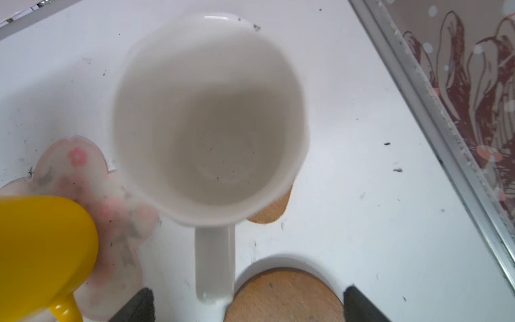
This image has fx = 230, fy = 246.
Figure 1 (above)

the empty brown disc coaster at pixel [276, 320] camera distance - 7.2 inches
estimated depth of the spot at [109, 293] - 7.5 inches
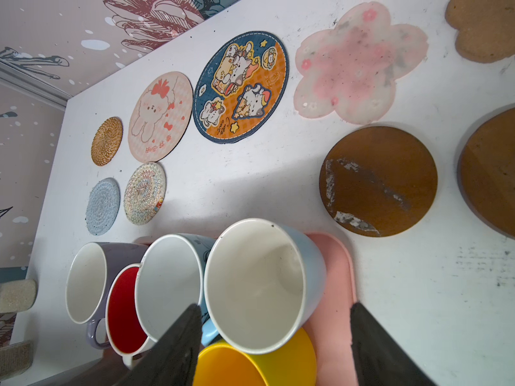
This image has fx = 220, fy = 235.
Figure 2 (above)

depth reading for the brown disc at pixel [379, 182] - 8.3 inches
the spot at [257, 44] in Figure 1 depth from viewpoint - 3.8 inches
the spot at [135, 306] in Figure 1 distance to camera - 3.1 inches
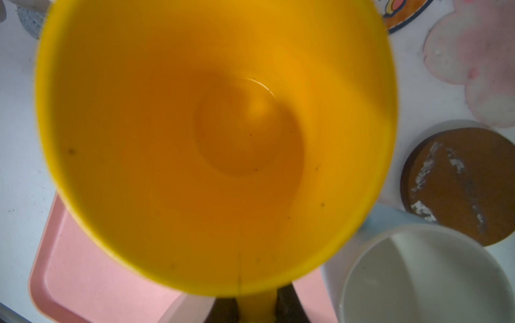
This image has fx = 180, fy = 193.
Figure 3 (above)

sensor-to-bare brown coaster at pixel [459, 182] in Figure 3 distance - 6.9 inches
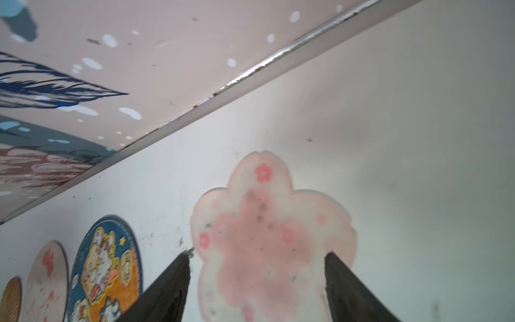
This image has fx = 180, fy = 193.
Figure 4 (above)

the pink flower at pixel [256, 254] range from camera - 6.3 inches
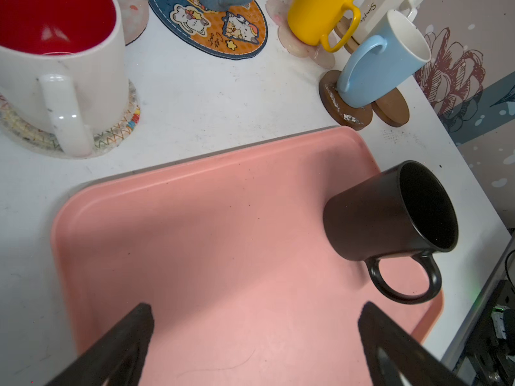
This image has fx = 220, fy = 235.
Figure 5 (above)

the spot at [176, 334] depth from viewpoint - 6.6 inches
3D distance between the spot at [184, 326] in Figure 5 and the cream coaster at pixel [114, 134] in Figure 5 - 6.6 inches
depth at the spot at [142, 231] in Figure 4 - 9.2 inches
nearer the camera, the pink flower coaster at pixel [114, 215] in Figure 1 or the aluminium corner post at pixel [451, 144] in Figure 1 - The pink flower coaster
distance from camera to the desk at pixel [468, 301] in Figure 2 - 6.6 inches
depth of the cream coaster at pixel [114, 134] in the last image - 7.6 inches
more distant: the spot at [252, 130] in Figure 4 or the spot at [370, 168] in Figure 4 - The spot at [252, 130] in Figure 4
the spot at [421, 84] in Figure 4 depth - 5.0 inches
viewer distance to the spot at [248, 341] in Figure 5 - 7.4 inches
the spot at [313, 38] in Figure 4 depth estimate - 7.4 inches
